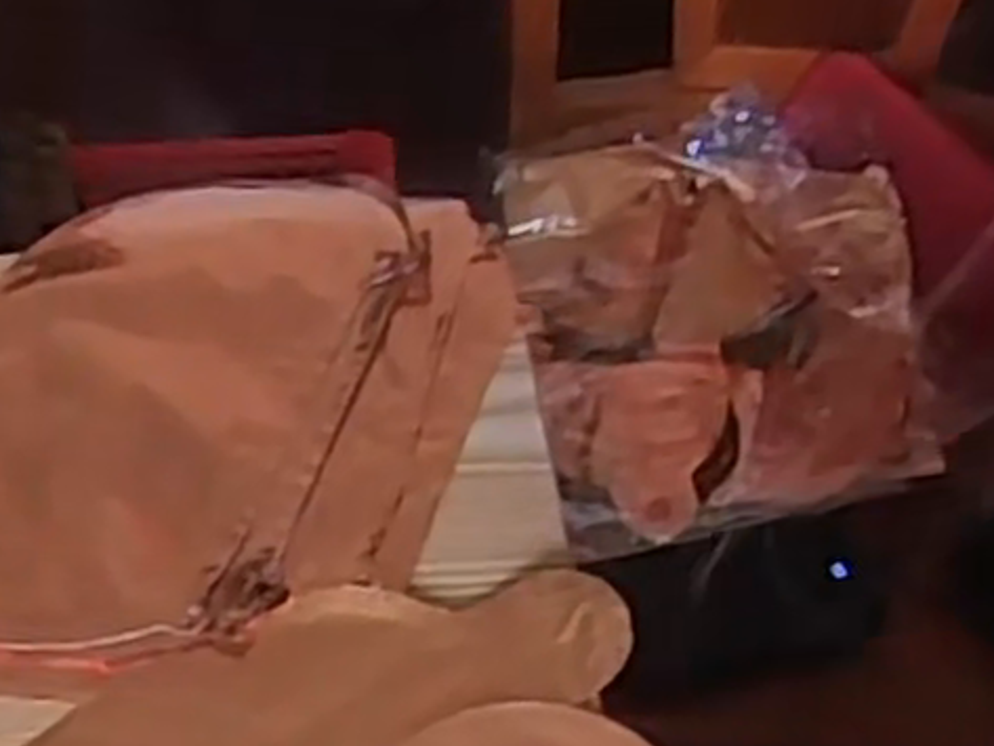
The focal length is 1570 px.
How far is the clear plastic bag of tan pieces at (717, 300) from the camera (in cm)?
94.8
